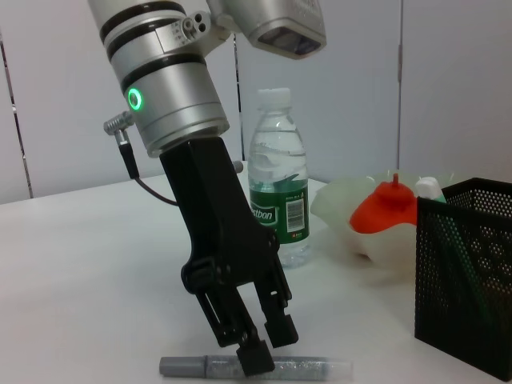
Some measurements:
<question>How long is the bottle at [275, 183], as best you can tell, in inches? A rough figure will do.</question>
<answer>7 inches.</answer>
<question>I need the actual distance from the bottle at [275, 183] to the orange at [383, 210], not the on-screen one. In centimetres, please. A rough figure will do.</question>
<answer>12 centimetres.</answer>
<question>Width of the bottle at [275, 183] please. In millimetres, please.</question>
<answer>59 millimetres.</answer>
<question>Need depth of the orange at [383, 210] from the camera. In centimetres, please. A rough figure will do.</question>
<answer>49 centimetres.</answer>
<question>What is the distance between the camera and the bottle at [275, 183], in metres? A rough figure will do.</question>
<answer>0.46 metres.</answer>
